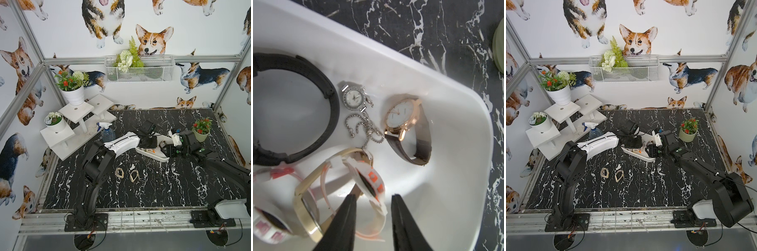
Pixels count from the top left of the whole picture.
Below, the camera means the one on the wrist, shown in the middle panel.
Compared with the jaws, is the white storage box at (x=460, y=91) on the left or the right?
I'm going with right.
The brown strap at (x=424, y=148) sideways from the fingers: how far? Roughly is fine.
It's 6 cm right.
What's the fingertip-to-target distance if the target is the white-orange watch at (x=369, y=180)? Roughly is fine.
2 cm.
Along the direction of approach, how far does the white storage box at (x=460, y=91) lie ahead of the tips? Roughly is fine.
5 cm from the fingertips.
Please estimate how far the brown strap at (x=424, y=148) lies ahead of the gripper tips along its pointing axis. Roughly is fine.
7 cm more.
